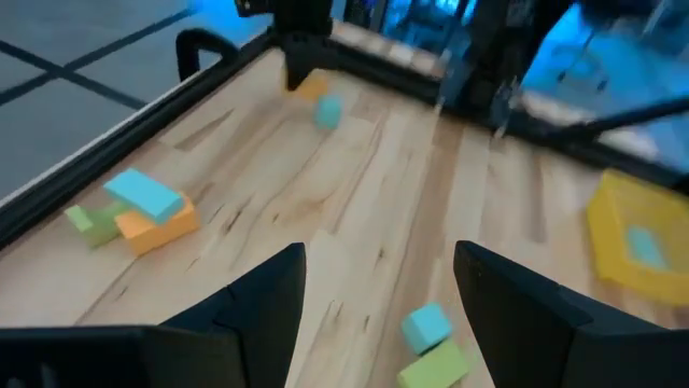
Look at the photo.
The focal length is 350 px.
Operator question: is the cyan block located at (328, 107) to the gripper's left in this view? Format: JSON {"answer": true}
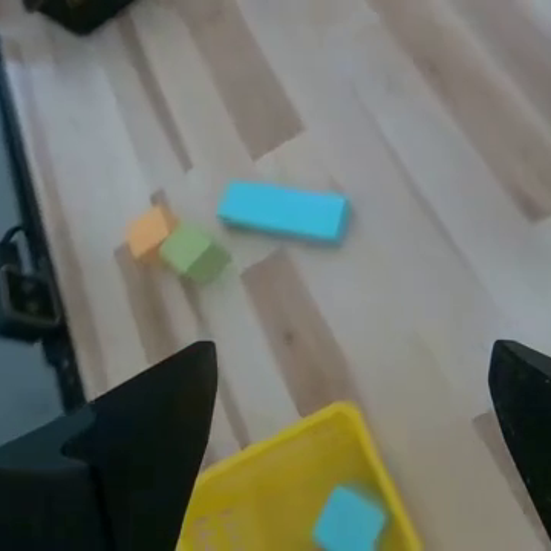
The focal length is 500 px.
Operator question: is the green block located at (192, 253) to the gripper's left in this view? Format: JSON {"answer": true}
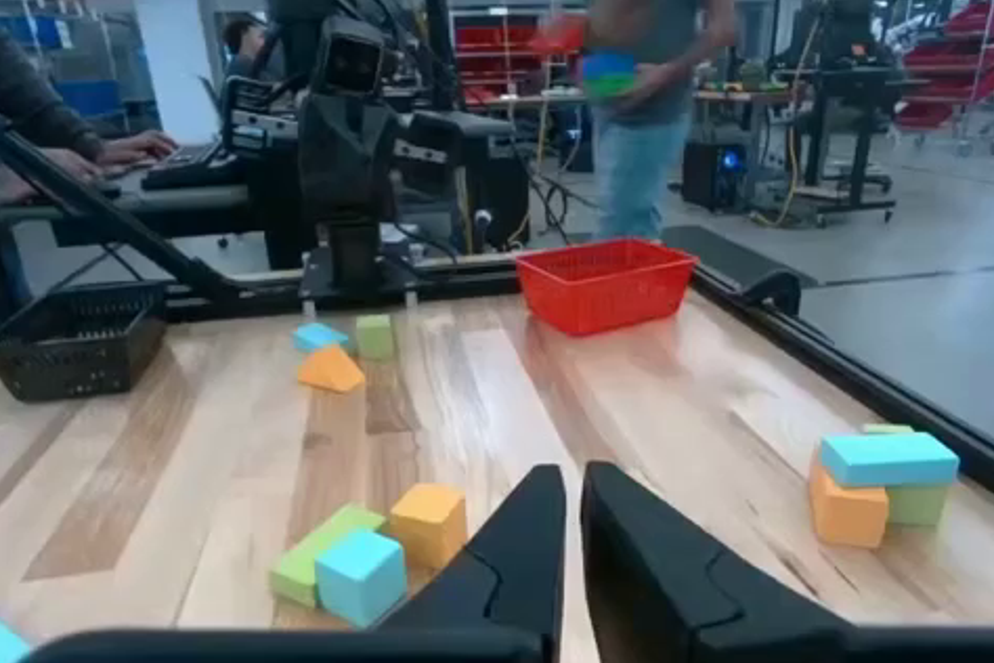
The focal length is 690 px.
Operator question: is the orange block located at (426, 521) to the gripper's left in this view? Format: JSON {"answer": true}
